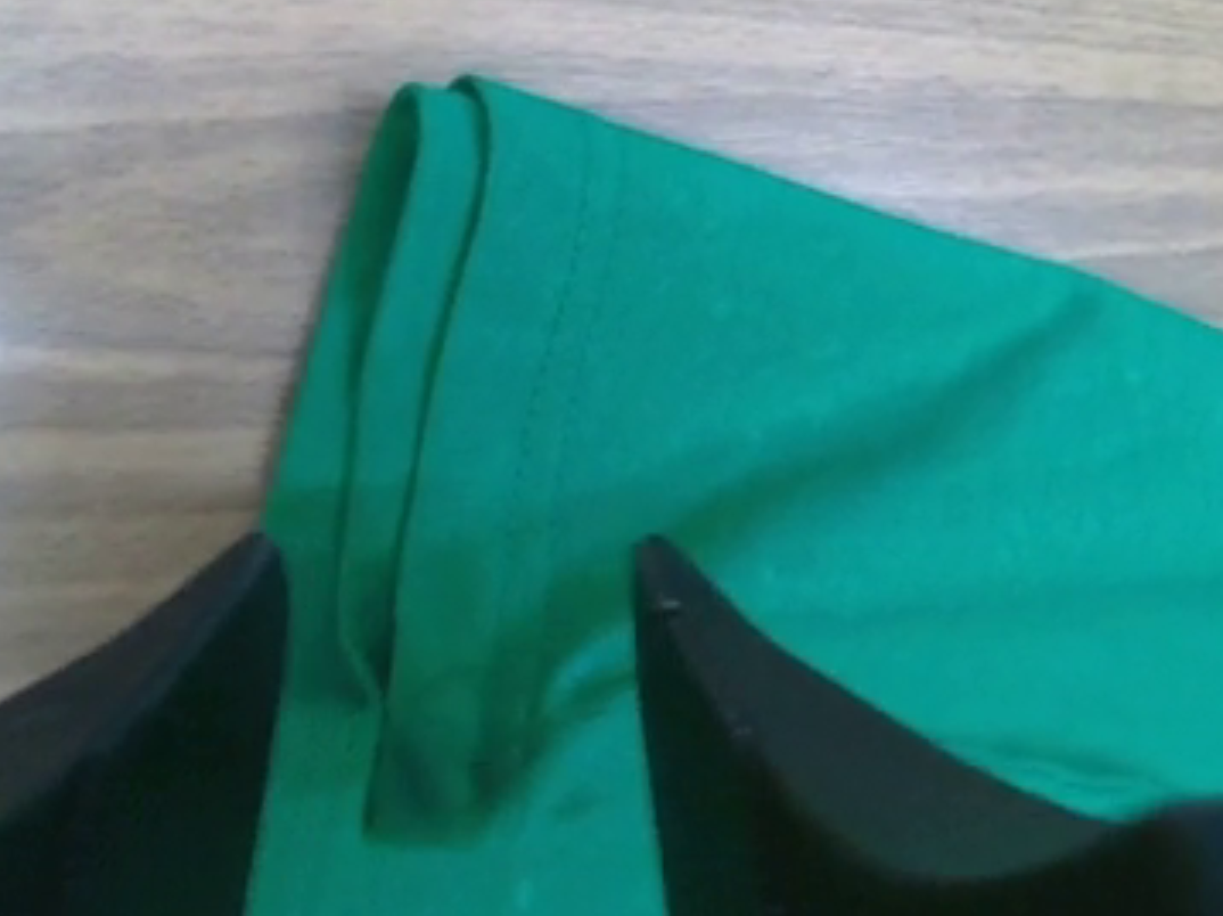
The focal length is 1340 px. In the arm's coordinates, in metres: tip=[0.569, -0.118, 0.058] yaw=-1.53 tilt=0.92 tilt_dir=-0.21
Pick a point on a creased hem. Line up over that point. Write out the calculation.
Creased hem: at (432, 589)
Going straight down, the gripper lands at: (402, 523)
Error right in the picture ≈ 0.004 m
Error up in the picture ≈ -0.008 m
Picture right, in the arm's axes = (cos(yaw), sin(yaw)) = (cos(-1.53), sin(-1.53)) = (0.041, -0.999)
Picture up, in the arm's axes = (-sin(yaw), cos(yaw)) = (0.999, 0.041)
Move = error right × picture right + error up × picture up = 0.004 × (0.041, -0.999) + (-0.008) × (0.999, 0.041) = (-0.008, -0.004) m
Goal = tip + move = (0.569, -0.118) + (-0.008, -0.004) = (0.561, -0.122) m
Distance to move = √((-0.008)² + (-0.004)²) = 0.009 m
Lined up before moving (within 0.02 m)? 0.009 < 0.02, so yes
